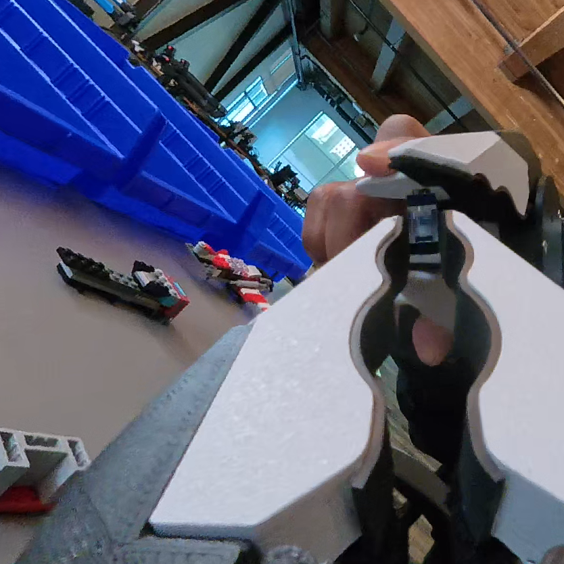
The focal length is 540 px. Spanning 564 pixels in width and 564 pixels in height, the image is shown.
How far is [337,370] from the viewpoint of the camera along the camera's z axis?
8.6cm

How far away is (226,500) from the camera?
7.1 cm

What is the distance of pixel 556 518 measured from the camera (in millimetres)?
59

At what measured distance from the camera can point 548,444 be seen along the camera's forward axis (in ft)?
0.217
